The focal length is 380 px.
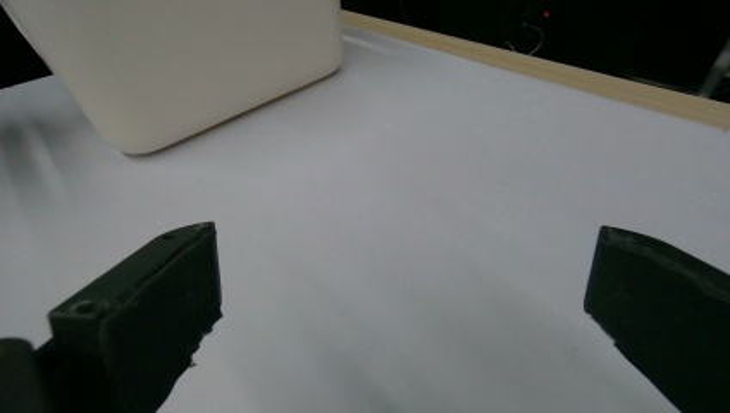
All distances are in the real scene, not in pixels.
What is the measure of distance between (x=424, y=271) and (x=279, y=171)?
140mm

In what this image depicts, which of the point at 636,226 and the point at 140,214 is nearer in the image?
the point at 636,226

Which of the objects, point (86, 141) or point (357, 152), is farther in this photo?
point (86, 141)

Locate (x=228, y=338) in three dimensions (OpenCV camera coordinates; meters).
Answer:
(-0.069, 0.067, 0.188)

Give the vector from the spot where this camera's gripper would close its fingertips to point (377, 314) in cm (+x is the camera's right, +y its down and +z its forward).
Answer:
(-0.2, 4.8, 7.7)

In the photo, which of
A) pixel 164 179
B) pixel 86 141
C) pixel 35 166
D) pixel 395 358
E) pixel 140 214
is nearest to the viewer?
pixel 395 358

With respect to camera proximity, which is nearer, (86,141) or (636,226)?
(636,226)

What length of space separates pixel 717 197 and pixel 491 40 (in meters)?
1.33

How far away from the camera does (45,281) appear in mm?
225

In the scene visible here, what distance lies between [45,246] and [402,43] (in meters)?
0.39

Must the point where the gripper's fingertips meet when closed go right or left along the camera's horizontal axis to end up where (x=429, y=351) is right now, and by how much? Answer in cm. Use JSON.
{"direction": "right", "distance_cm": 2.1}

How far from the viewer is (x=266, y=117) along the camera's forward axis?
1.134 ft

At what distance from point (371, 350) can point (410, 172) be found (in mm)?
135

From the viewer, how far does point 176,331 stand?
0.211 ft

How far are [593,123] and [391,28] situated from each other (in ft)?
1.13

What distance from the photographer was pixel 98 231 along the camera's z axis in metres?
0.25

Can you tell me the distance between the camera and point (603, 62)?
1.19 m

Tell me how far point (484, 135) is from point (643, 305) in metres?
0.24

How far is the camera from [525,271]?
0.653ft

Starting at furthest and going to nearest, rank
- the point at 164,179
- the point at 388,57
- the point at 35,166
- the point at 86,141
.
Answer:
the point at 388,57 → the point at 86,141 → the point at 35,166 → the point at 164,179

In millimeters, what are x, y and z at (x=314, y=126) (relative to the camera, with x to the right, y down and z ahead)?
(-44, -70, 327)

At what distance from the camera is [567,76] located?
36.2 cm

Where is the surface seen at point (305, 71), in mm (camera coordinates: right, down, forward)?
(-57, -131, 364)

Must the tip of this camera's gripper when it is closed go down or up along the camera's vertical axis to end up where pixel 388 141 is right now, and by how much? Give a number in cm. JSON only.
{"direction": "up", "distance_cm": 5.8}

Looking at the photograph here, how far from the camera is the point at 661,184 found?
0.778 feet

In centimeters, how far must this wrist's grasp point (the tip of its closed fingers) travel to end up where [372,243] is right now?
11.3

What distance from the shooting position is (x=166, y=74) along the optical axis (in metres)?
0.28
